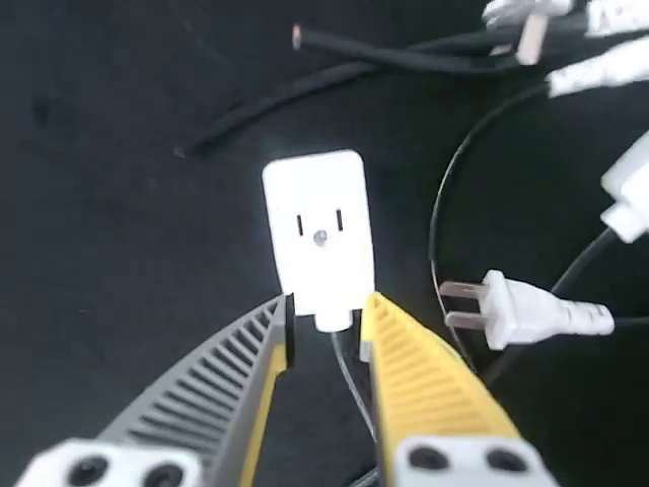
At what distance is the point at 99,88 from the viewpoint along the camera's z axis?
0.159m

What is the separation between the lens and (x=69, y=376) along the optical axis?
0.178 metres

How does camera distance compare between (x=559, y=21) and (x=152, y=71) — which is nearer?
(x=559, y=21)

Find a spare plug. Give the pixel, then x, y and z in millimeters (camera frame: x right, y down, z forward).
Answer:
[517, 311], at (63, 23, 144)

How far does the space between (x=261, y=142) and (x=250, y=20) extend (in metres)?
0.039

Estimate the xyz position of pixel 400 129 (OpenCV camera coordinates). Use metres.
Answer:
(0.029, -0.036, 0.155)

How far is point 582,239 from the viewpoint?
0.156 m

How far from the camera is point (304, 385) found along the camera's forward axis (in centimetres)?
17.2

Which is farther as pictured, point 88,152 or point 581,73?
point 88,152

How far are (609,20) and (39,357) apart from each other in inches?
8.69

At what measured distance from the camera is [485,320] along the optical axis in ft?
0.494

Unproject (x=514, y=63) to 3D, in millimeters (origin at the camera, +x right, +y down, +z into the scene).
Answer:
(64, -55, 146)

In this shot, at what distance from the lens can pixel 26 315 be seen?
174 millimetres

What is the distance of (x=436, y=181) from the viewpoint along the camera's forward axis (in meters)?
0.156

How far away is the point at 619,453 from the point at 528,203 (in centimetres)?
10.1

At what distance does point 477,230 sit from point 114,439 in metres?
0.125

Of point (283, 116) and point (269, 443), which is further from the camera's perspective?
point (269, 443)

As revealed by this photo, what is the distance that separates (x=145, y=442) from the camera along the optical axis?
7.9 cm

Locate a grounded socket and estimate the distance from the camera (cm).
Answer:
[317,222], 14.1 cm
